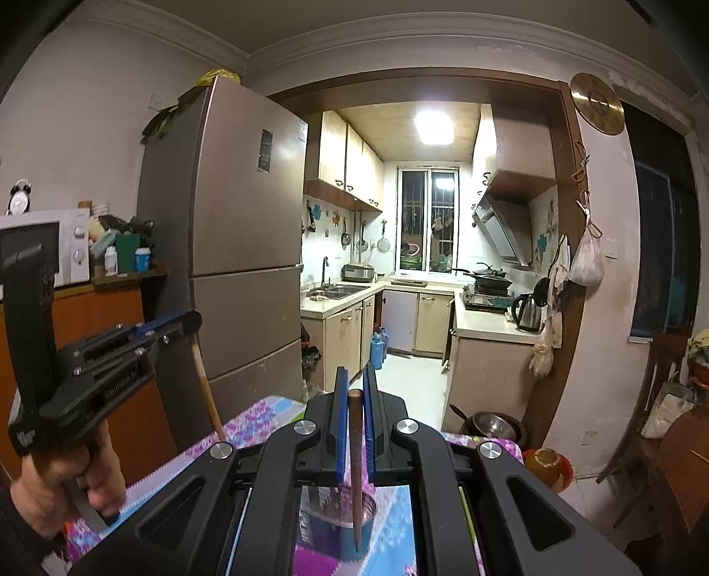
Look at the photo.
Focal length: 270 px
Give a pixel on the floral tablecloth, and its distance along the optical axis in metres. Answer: (262, 421), 0.684 m
